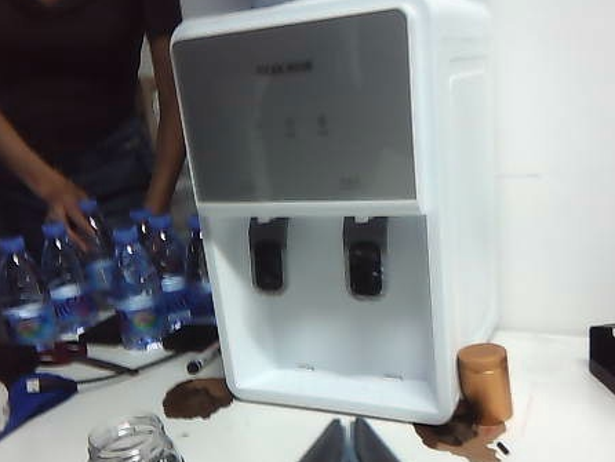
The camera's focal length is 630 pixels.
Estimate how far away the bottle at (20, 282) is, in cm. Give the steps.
Physical span ≈ 15.2 cm
Opposite edges: (11, 238), (35, 347)
Span in pixels = sqrt((35 - 11)^2 + (347 - 238)^2) = 112 px
Distance = focal length * physical span / span in pixels = 630 * 15.2 / 112 = 85.5 cm
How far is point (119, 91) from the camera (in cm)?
116.1
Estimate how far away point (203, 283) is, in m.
0.89
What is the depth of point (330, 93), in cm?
52.7
